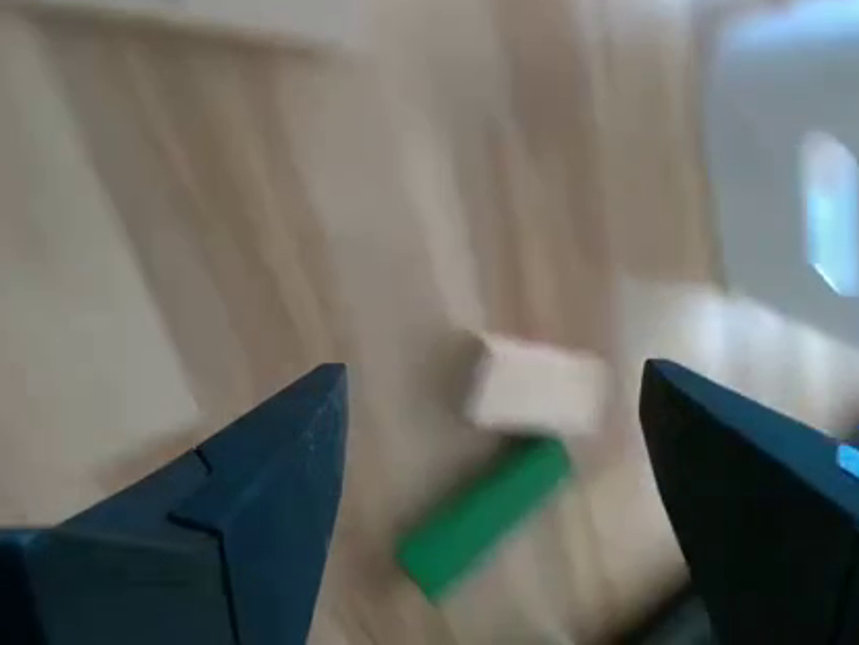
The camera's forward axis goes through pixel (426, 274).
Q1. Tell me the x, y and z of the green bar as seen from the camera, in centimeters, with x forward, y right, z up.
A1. (25.4, 1.7, -8.8)

